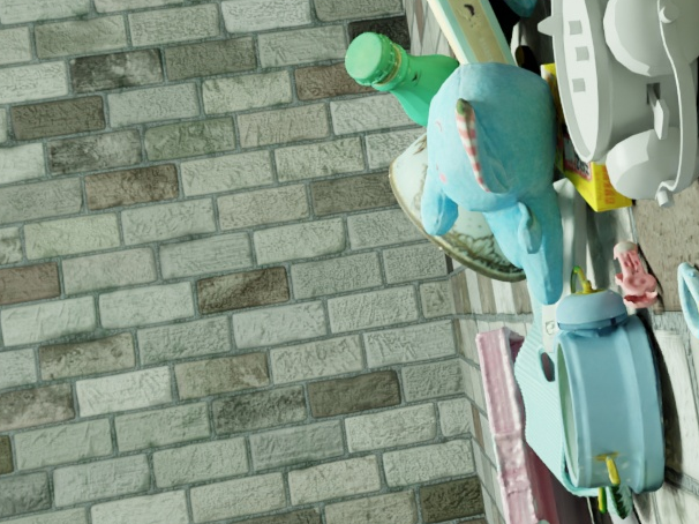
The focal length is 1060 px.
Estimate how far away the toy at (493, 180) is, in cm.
76.1
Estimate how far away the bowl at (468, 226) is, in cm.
92.4
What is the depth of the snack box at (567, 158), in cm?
73.7
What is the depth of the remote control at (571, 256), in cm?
81.7
